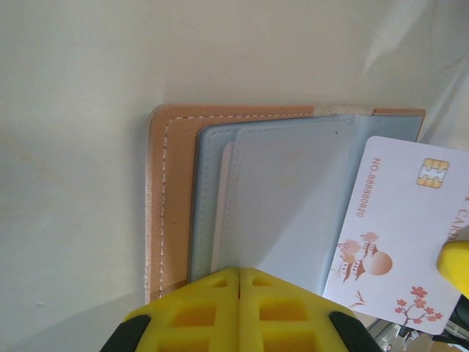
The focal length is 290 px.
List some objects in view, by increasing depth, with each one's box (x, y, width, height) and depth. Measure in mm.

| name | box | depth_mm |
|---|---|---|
| brown leather wallet | [145, 105, 280, 196] | 67 |
| light blue card holder | [189, 114, 233, 180] | 94 |

